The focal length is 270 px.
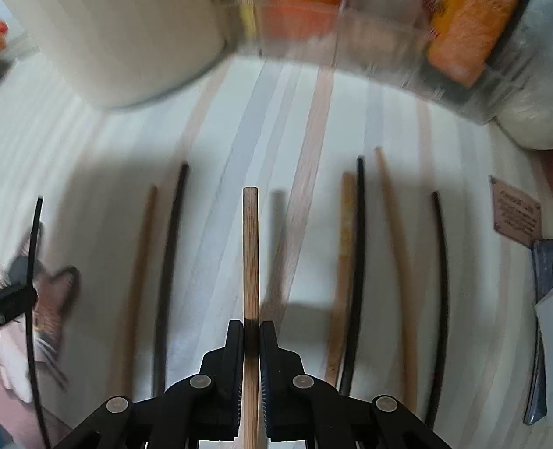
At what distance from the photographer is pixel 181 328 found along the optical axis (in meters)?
0.14

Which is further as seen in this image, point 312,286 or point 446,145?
point 446,145

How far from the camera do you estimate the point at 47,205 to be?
176mm

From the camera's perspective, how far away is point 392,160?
17.2cm

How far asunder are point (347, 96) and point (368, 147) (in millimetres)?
49

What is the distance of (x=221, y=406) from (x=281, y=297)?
9.3 centimetres

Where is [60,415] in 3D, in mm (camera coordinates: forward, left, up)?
(122, 171, -146)

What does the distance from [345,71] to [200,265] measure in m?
0.19

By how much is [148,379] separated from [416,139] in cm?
24.7

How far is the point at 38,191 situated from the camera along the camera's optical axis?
0.18 m

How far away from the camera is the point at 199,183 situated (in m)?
0.17

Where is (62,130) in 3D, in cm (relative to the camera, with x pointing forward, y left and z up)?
(20.2, 21.1, 10.7)

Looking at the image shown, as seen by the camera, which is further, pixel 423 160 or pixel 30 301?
pixel 423 160

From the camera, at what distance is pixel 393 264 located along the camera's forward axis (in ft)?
0.50

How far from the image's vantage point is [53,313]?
0.484 ft

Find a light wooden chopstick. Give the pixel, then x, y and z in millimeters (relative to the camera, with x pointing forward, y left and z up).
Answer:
[250,260], at (125, 12, -16)

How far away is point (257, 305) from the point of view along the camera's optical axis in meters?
0.12

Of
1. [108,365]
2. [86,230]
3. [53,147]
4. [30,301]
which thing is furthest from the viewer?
[53,147]
